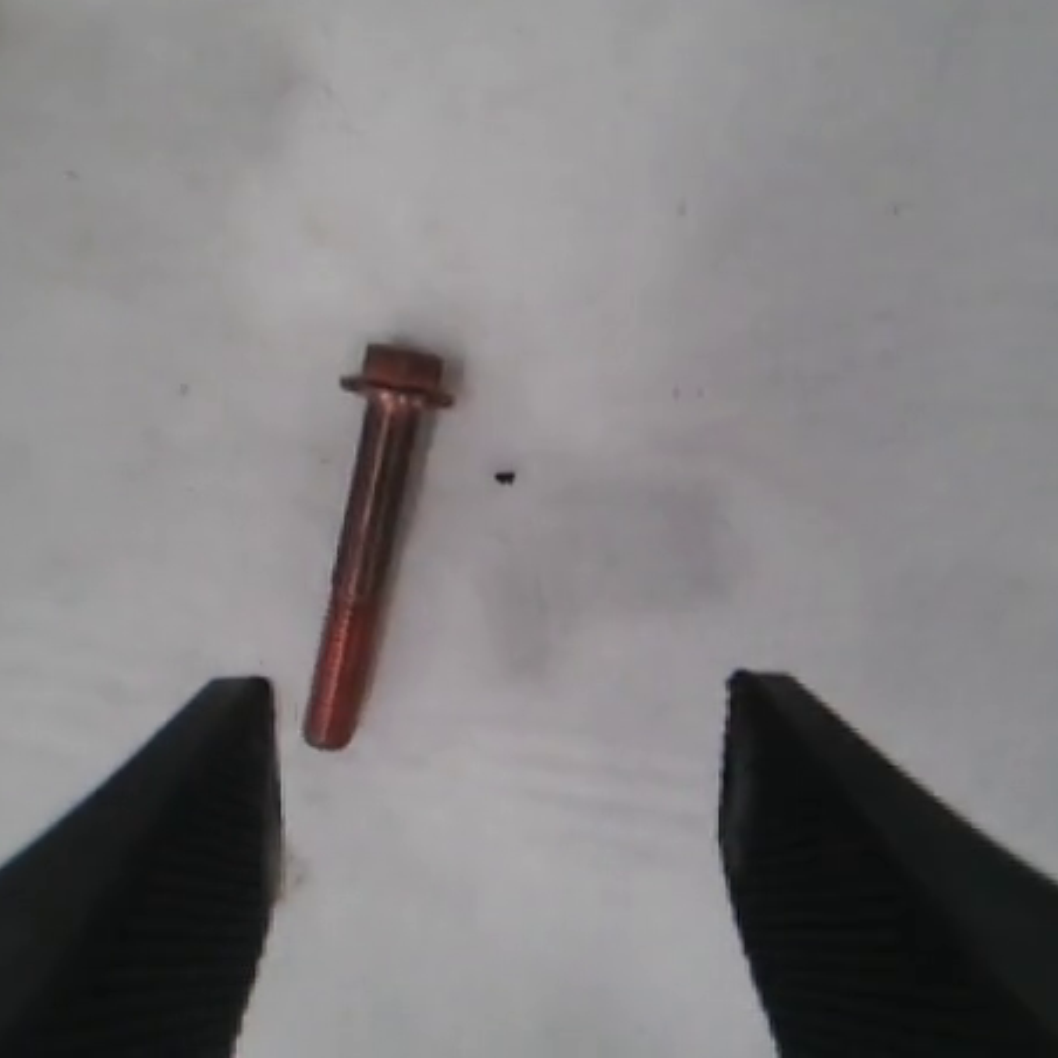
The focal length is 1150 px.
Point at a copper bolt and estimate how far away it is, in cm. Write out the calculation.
Location: (373, 548)
Opposite edges: (309, 690), (410, 346)
Apparent size = √((410 − 309)² + (690 − 346)²) = 359 px
True size ≈ 6.6 cm
Distance from the camera = focal length × true size ÷ apparent size = 1150 × 6.6 ÷ 359 = 21.1 cm
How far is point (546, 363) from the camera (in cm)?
21.2
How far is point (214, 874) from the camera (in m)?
0.10
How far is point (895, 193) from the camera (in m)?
0.21
